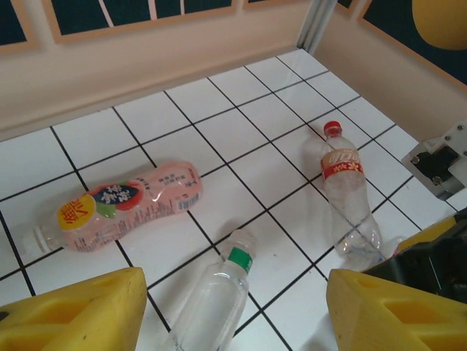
### To guide a person at the camera from the green tag near (237,256) to the pink-labelled bottle near (95,219), do I say go right or left?
left

### If the box drawn around the green tag near (237,256) is expanded until it covers the pink-labelled bottle near (95,219) too, which vertical edge of the box stays where it was, the left or right one?
right

